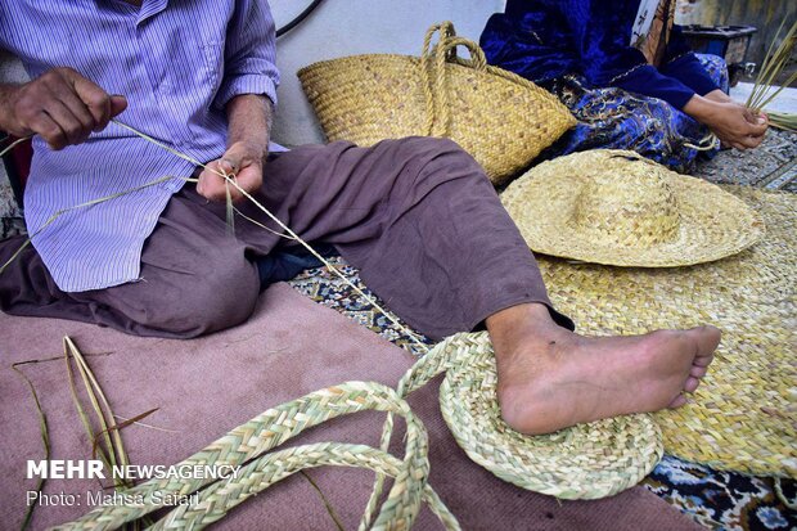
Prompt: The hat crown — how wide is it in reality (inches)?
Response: Approximately 6.0 in

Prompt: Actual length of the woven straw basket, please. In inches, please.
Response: Approximately 21.8 in

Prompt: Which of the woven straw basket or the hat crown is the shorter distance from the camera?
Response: The hat crown

